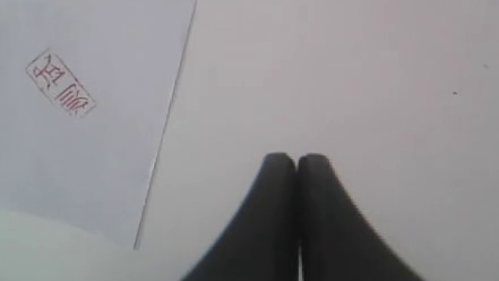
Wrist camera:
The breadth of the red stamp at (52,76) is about 0.7 in.
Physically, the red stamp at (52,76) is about 1.5 in in length.
